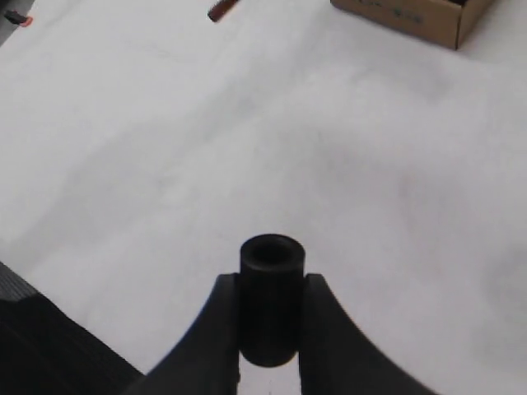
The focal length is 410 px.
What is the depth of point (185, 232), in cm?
39.6
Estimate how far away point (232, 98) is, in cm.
43.1
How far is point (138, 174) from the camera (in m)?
0.440
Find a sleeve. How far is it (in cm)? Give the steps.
Location: (272, 318)
Endpoints: (263, 366), (275, 235)
Size in pixels = sqrt((275 - 263)^2 + (366 - 235)^2) = 132 px
Real size: about 3.5 cm
Distance from the camera = focal length * real size / size in pixels = 410 * 3.5 / 132 = 10.9 cm
